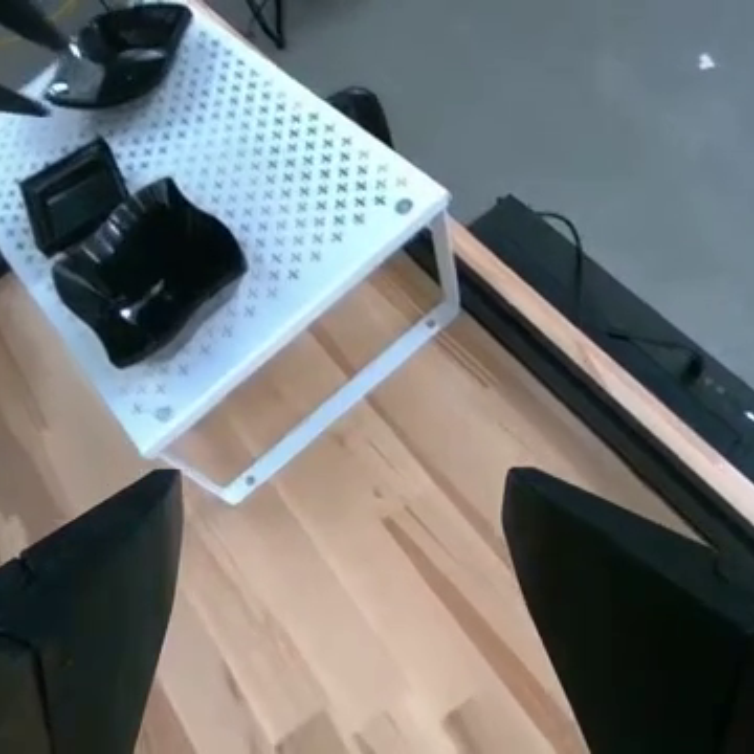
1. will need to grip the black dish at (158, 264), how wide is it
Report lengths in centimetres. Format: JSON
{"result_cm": 8.8}
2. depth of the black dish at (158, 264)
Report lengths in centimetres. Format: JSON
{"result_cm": 39.1}
